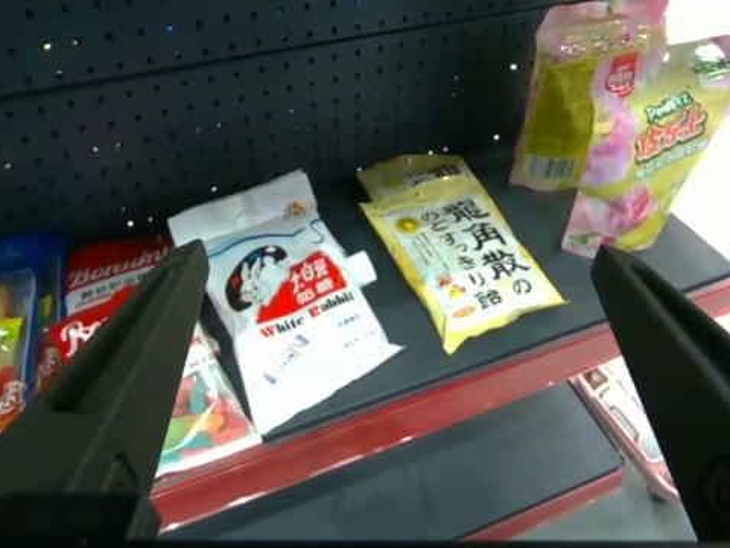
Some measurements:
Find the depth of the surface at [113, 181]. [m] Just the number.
0.489

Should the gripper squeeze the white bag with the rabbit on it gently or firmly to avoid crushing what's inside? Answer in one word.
Gently

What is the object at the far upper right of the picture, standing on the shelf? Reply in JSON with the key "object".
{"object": "pink and yellow-green candy pouch"}

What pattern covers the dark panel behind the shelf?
Rows of small round holes

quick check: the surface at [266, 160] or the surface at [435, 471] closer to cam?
surface at [266, 160]

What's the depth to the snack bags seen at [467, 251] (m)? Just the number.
0.485

